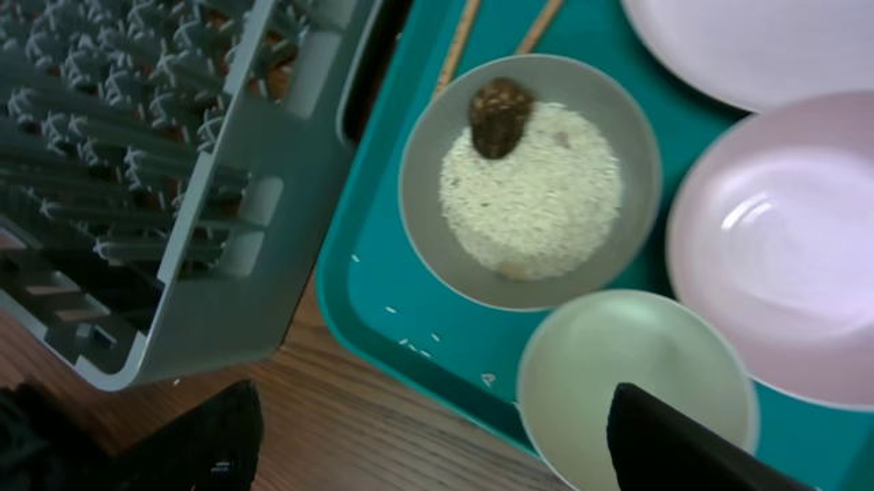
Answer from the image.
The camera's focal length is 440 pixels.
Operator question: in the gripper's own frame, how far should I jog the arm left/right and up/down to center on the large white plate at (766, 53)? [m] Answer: Right by 0.158 m and up by 0.067 m
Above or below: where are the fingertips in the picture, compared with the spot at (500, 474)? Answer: Above
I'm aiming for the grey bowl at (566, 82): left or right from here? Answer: Right
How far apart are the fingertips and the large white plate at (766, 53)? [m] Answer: 0.233 m
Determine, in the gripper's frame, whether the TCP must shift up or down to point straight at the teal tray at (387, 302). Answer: Down
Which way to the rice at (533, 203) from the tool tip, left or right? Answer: Right
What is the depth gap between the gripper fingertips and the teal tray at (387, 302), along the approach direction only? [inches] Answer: 6.5 in
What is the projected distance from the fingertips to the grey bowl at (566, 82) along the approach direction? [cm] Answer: 15.1 cm
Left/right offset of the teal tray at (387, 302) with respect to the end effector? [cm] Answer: Left by 3.0 cm
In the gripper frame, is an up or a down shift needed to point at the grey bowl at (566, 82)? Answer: Up
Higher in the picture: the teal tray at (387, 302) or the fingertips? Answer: The teal tray at (387, 302)
